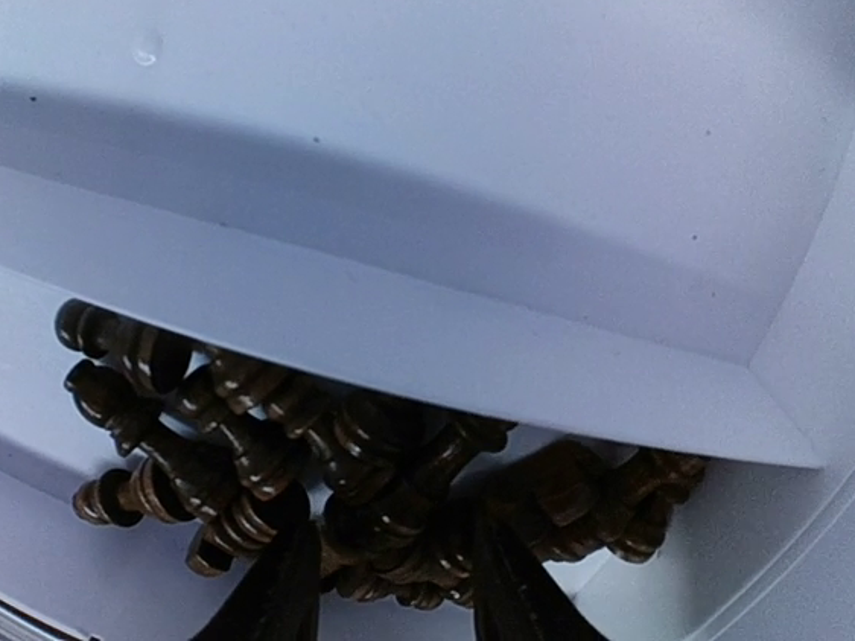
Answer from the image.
Compute the left/right, up/down and forward/back components of the move to the white rectangular two-compartment plastic tray at x=426, y=139, in the hand frame. Measure in centimeters. Digits only. Positive means right and down and forward.
Answer:
(0, -7, 2)
